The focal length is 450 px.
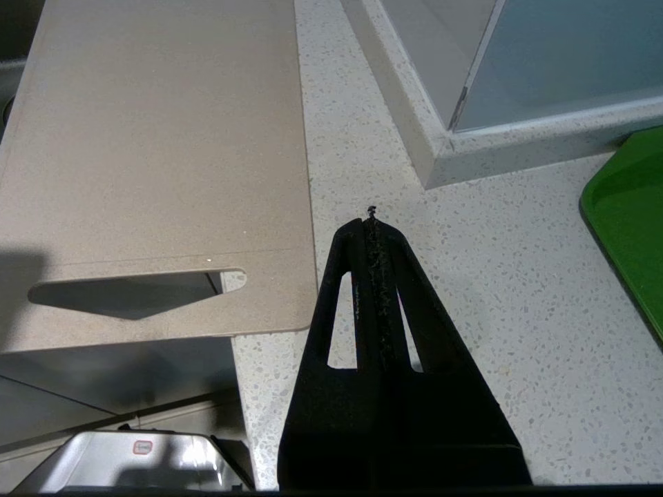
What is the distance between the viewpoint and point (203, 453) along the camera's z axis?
0.766 metres

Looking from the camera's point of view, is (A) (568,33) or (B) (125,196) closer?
(A) (568,33)

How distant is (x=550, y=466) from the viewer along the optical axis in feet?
0.894

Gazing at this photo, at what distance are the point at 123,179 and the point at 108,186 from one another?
0.51 inches

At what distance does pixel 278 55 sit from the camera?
1.414 ft

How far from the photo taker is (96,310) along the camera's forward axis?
325mm

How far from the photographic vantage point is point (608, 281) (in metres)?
0.330

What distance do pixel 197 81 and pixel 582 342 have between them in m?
0.386

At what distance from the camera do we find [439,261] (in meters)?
0.337

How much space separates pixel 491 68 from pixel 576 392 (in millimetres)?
217

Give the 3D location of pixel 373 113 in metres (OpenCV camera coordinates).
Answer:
(0.037, -0.121, 0.401)

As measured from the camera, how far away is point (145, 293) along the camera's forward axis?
1.078 feet

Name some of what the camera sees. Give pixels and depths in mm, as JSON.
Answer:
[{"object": "speckled worktop", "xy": [503, 310], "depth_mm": 318}, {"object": "cutting board", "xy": [157, 151], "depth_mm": 379}]

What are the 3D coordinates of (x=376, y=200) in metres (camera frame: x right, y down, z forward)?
(0.035, -0.039, 0.362)

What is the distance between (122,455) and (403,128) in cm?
71.2

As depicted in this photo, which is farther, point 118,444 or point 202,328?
point 118,444

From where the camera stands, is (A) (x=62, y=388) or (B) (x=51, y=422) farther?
(B) (x=51, y=422)

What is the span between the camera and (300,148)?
15.08 inches
